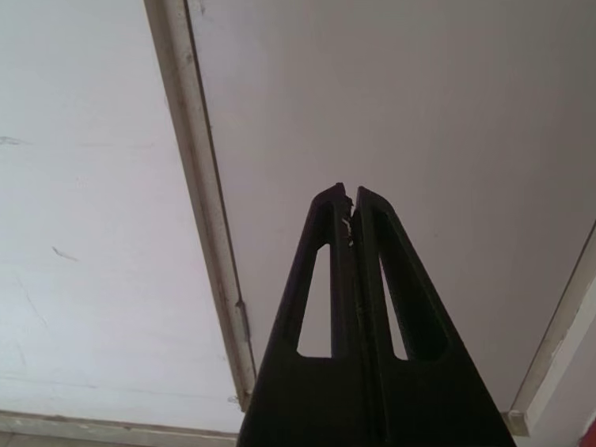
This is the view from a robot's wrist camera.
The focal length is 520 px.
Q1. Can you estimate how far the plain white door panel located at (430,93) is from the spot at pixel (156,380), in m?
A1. 0.763 m.

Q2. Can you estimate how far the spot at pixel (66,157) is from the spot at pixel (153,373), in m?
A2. 0.502 m.

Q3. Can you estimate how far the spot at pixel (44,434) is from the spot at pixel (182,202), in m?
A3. 0.867 m.

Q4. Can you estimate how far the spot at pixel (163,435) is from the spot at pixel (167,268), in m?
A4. 0.561 m.

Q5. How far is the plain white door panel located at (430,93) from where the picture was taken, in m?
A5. 0.580 m.

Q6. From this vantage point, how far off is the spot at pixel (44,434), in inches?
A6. 48.1 in.

